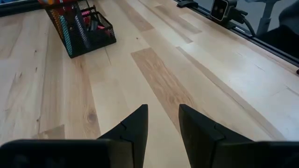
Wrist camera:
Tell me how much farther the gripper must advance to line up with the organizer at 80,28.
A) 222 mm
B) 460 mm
A)
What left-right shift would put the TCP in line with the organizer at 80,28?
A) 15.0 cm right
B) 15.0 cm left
B)
